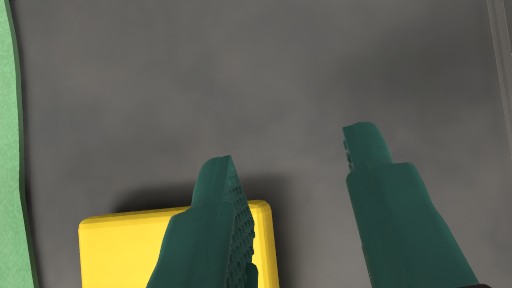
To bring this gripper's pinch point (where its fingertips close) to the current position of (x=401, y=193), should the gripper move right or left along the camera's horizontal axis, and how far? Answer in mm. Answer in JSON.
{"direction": "right", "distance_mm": 19}

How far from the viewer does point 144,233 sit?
233mm

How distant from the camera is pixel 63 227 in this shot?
276 millimetres

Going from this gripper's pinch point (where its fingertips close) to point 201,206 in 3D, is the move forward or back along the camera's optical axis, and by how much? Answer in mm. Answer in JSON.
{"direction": "back", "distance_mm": 29}

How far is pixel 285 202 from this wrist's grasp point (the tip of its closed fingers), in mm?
99

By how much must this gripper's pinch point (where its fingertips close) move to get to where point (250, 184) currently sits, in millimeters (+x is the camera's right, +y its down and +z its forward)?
(-16, 11, 101)

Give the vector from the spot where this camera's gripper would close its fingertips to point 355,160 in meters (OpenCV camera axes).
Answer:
(0.013, -0.007, -0.029)

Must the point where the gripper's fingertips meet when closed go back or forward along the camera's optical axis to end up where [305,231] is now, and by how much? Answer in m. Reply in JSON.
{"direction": "forward", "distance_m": 0.094}

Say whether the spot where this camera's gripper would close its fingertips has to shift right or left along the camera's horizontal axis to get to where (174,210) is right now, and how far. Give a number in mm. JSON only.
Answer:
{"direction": "left", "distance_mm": 54}

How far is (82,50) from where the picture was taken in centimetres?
28.0

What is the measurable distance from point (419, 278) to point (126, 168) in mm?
216

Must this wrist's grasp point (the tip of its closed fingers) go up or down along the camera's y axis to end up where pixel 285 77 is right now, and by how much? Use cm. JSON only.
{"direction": "up", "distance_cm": 4.7}

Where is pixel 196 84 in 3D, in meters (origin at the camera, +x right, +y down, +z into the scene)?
(-0.034, -0.034, 0.264)

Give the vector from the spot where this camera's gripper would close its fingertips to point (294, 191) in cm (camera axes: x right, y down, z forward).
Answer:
(0.7, 1.4, 9.6)

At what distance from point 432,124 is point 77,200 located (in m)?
0.203

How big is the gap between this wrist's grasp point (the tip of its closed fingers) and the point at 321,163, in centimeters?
9.7

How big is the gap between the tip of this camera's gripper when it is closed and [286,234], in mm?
103

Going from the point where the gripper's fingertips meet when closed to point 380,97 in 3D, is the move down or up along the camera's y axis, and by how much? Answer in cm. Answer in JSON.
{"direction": "up", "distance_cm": 3.5}

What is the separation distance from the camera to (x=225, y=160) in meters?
0.146
